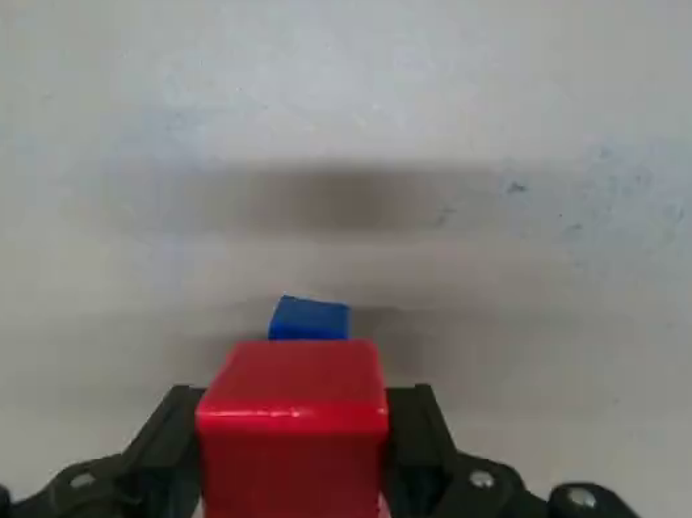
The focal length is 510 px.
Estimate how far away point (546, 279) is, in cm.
22.3
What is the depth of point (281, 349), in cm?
15.6
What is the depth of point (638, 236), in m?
0.22
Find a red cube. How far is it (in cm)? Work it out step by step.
Location: (294, 415)
Edge pixels: (202, 447), (384, 447)
Apparent size = 384 - 202 = 182 px
Actual size: about 4.2 cm
Depth = focal length * actual size / apparent size = 510 * 4.2 / 182 = 11.8 cm
